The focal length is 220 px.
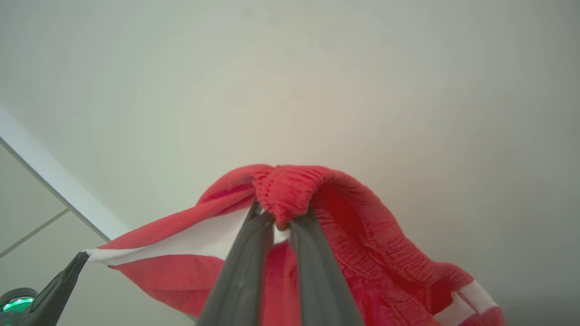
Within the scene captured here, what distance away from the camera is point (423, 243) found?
265 millimetres
